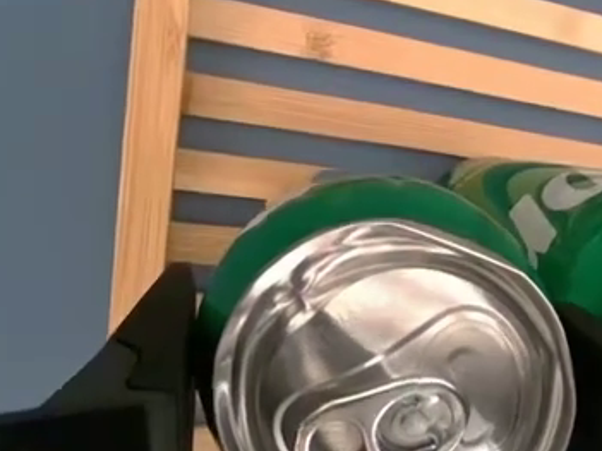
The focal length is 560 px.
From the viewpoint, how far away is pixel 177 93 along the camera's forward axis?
0.625ft

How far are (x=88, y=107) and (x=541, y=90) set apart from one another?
176mm

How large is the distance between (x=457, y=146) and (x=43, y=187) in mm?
153

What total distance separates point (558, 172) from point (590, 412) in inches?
3.34

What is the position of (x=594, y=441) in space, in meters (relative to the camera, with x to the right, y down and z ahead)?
(0.043, 0.032, 0.077)

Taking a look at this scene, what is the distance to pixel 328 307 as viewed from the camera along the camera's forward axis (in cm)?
7.8

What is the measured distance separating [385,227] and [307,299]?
0.049 ft

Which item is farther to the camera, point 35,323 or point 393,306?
point 35,323

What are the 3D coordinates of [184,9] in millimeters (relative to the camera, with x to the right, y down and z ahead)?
(-37, -71, 188)

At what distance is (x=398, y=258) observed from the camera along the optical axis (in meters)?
0.08

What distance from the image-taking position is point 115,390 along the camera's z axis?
0.216ft

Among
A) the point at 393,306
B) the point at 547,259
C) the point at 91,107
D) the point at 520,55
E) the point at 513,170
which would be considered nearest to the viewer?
the point at 393,306

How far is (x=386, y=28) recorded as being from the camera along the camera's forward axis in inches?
8.28

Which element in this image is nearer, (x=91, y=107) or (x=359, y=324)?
(x=359, y=324)

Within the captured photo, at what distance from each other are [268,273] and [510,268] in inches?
1.38

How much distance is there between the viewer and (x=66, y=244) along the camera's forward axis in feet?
0.67

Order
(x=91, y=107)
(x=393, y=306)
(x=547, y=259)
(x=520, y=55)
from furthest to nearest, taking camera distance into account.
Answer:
1. (x=520, y=55)
2. (x=91, y=107)
3. (x=547, y=259)
4. (x=393, y=306)

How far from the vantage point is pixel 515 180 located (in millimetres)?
158

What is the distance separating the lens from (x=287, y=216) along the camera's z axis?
9.0cm

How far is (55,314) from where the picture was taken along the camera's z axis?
0.683ft

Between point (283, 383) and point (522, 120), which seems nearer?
point (283, 383)

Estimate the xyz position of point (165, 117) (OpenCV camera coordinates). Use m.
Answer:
(-0.044, -0.035, 0.190)
